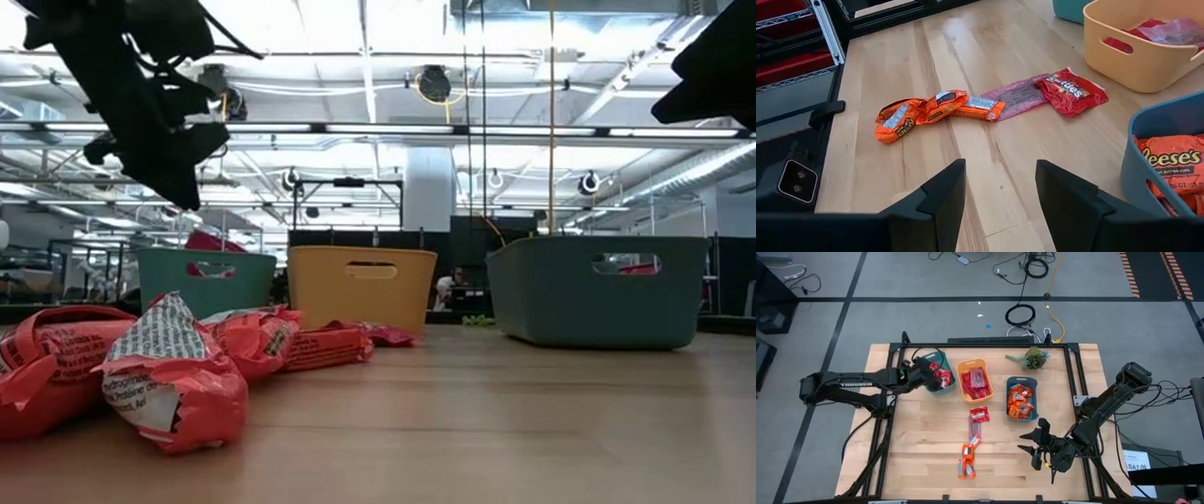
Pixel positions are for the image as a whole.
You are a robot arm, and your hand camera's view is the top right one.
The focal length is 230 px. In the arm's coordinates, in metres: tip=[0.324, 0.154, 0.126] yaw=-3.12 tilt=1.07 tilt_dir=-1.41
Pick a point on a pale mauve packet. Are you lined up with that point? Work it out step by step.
Pale mauve packet: pixel (1013, 98)
Where the gripper would land if lowered straight down: (1026, 239)
Error right in the picture ≈ 0.004 m
Error up in the picture ≈ 0.186 m
Picture right, in the arm's axes = (cos(yaw), sin(yaw)) = (cos(-3.12), sin(-3.12)) = (-1.000, -0.022)
Picture up, in the arm's axes = (-sin(yaw), cos(yaw)) = (0.022, -1.000)
Move = error right * picture right + error up * picture up = 0.004 * (-1.000, -0.022) + 0.186 * (0.022, -1.000) = (0.000, -0.186) m
Target = tip + move = (0.324, 0.154) + (0.000, -0.186) = (0.324, -0.032) m
Length of the move = sqrt(0.000^2 + (-0.186)^2) = 0.186 m
Lined up (within 0.02 m)? 0.186 >= 0.02, so no
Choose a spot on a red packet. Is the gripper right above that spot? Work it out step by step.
Red packet: pixel (1069, 89)
Where the gripper would land if lowered straight down: (1026, 239)
Error right in the picture ≈ 0.081 m
Error up in the picture ≈ 0.181 m
Picture right, in the arm's axes = (cos(yaw), sin(yaw)) = (cos(-3.12), sin(-3.12)) = (-1.000, -0.022)
Picture up, in the arm's axes = (-sin(yaw), cos(yaw)) = (0.022, -1.000)
Move = error right * picture right + error up * picture up = 0.081 * (-1.000, -0.022) + 0.181 * (0.022, -1.000) = (-0.077, -0.183) m
Target = tip + move = (0.324, 0.154) + (-0.077, -0.183) = (0.247, -0.029) m
Length of the move = sqrt((-0.077)^2 + (-0.183)^2) = 0.199 m
Lined up (within 0.02 m)? 0.199 >= 0.02, so no
